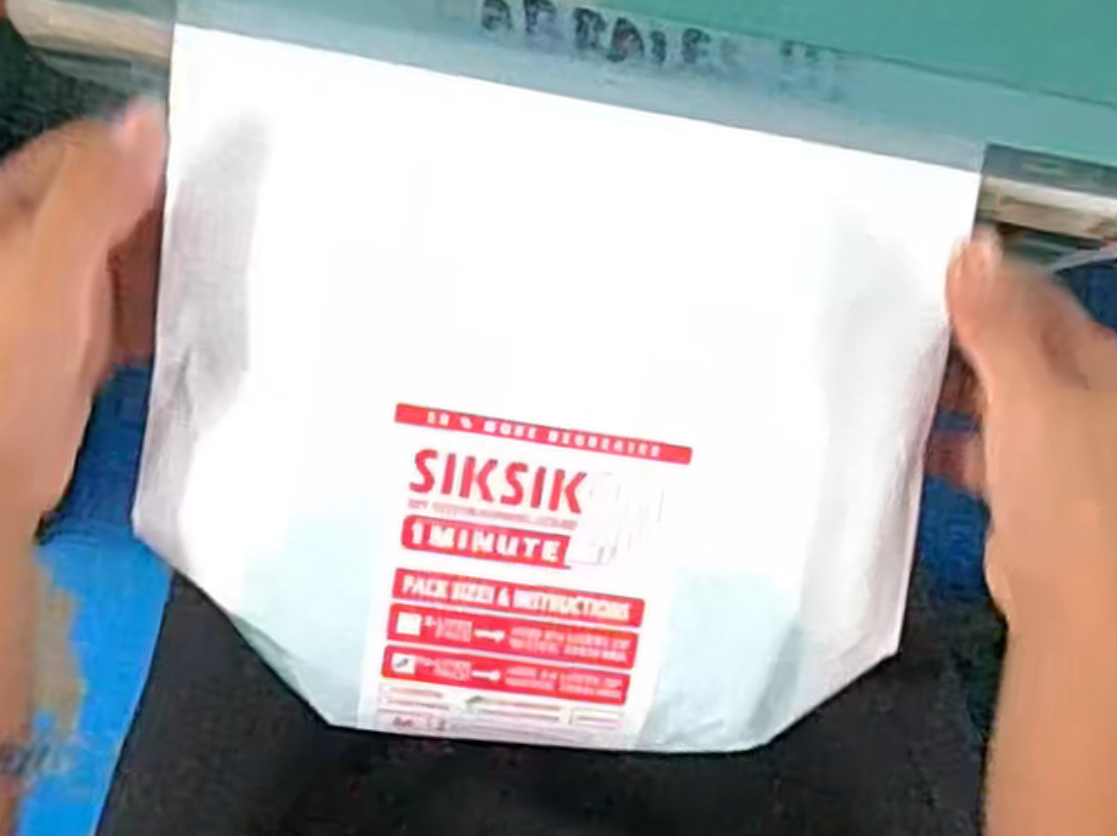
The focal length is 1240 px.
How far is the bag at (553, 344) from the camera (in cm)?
40.3
